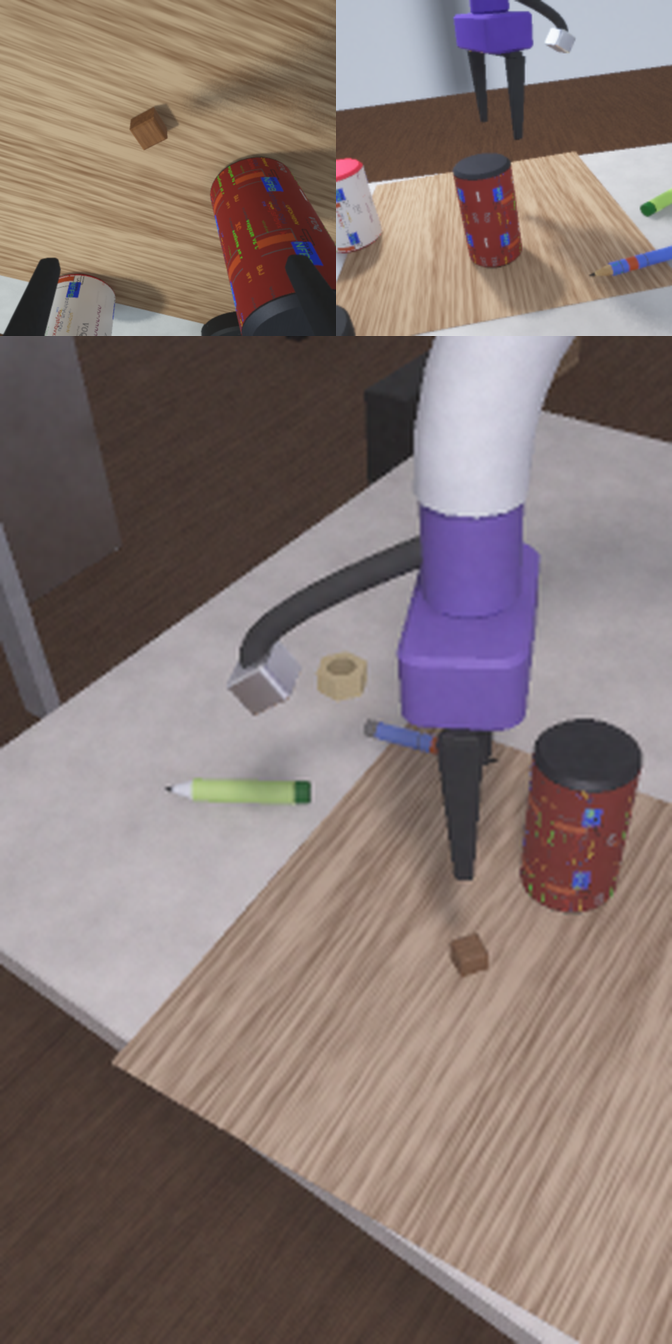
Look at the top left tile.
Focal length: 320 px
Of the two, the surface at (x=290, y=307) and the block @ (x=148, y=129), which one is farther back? the block @ (x=148, y=129)
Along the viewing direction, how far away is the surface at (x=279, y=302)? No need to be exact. about 16 centimetres
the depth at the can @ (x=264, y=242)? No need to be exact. about 18 centimetres
